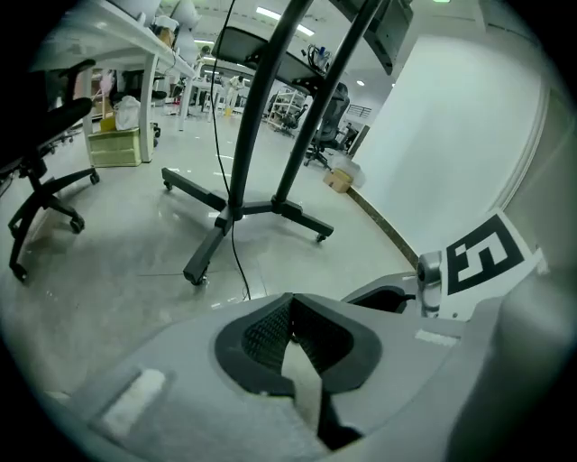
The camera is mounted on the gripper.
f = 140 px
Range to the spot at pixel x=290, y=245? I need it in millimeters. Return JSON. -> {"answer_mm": 590}
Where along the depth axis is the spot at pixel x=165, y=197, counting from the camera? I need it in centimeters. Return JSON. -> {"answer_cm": 48.7}
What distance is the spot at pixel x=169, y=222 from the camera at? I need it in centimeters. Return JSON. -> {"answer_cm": 41.9}
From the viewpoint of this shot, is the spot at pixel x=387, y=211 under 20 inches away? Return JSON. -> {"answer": false}
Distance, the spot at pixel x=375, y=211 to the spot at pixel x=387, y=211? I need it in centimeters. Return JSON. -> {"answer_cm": 11.9}
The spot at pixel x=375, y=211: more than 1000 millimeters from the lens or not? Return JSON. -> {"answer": true}
